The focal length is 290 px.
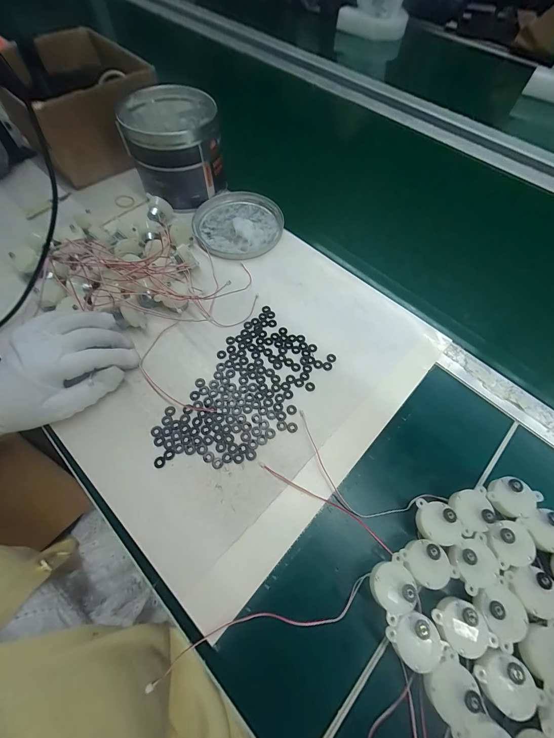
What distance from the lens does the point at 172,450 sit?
11.00 inches

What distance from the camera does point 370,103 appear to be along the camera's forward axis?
58.5 cm

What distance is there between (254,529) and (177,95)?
0.566 m

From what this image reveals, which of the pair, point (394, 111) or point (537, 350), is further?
point (537, 350)

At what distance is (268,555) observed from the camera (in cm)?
24.4

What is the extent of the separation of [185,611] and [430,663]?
0.180 meters

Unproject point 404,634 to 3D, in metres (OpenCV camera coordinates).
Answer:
(0.091, 0.189, 0.204)

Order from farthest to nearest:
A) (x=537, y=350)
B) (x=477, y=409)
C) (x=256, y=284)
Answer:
(x=537, y=350) > (x=256, y=284) > (x=477, y=409)

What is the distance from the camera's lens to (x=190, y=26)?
757 mm

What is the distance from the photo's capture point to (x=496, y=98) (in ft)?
2.535

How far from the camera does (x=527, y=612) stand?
0.211 metres

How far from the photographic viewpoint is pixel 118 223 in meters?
0.394

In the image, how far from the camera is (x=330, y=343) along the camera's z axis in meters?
0.340

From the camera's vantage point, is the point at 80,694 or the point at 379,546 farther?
the point at 379,546

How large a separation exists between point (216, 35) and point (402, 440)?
1010 mm

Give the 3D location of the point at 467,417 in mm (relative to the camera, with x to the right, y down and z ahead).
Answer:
(203, 52, 306)

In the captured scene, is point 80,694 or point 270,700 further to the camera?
point 270,700

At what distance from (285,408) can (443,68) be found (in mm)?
1225

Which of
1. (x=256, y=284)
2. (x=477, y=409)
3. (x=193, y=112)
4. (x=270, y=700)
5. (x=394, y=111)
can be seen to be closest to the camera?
(x=270, y=700)

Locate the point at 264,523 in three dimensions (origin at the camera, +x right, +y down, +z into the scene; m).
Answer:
(-0.011, 0.137, 0.255)

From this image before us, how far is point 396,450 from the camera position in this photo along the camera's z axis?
0.288 meters

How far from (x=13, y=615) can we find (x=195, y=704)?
21.2 cm

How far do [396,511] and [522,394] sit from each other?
199mm
